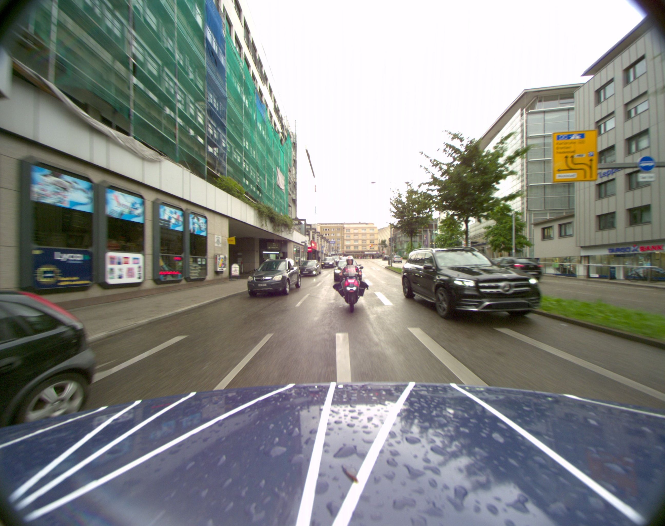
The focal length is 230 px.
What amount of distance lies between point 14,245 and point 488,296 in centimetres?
1195

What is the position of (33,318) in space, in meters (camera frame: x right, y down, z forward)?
(-2.80, 0.49, 2.18)

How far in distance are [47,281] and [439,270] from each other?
11.3 metres

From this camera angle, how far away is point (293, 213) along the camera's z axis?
46464 mm

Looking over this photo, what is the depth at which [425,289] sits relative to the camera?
22.5ft

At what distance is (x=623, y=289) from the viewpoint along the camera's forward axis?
12627mm

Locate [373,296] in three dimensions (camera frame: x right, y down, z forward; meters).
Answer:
(1.74, 1.35, 10.15)

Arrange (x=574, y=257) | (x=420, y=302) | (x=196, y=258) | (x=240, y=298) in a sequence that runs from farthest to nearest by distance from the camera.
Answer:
(x=574, y=257) > (x=196, y=258) > (x=240, y=298) > (x=420, y=302)

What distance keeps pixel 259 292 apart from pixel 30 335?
26.8 ft

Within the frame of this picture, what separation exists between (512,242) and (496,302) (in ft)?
85.2

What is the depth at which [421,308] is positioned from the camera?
25.1ft

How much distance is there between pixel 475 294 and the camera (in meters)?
4.97

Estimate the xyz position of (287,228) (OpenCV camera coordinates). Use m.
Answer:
(-5.63, -4.45, 28.31)

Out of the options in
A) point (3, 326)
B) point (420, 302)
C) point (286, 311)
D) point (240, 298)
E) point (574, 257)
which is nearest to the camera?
point (3, 326)

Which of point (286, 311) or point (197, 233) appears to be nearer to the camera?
point (286, 311)

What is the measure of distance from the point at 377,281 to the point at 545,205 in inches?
1332

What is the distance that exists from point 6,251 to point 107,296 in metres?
2.86

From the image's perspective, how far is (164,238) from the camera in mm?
10847

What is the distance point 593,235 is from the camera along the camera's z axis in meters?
23.3

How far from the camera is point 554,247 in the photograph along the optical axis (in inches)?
1138

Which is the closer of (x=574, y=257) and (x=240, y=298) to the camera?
(x=240, y=298)

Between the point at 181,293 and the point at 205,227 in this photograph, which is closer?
the point at 181,293

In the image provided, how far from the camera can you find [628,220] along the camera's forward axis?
804 inches
